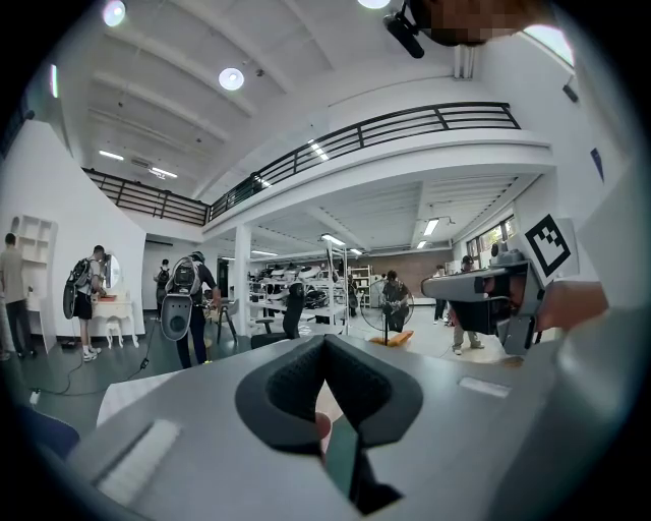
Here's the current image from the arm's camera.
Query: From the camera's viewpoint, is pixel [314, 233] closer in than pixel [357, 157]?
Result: No
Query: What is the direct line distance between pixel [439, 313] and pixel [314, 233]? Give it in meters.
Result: 4.50
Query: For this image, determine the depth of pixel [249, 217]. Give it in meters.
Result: 2.84
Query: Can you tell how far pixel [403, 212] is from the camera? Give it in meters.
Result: 3.18
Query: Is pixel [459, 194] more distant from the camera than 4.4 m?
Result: No
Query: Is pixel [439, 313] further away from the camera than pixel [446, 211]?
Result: Yes
